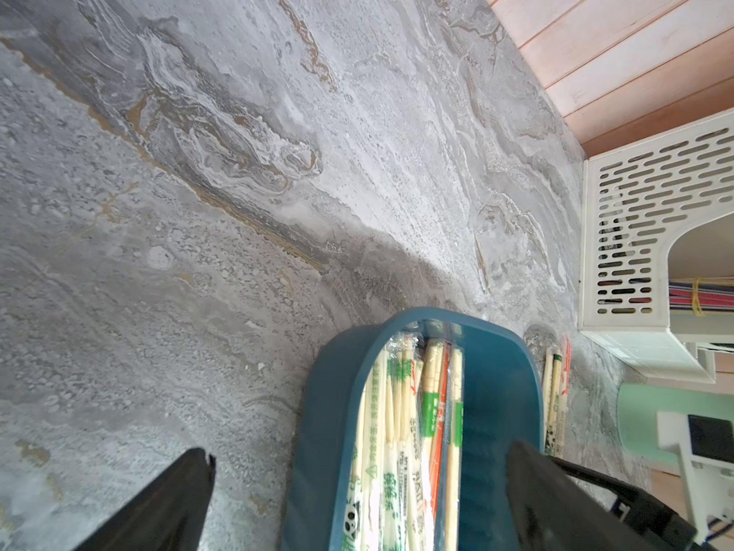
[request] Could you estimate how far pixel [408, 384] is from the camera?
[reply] It's about 0.190 m away.
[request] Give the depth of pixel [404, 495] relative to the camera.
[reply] Depth: 0.180 m.
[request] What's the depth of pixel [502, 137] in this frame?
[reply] I'd say 0.341 m.
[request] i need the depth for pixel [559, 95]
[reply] About 0.466 m.
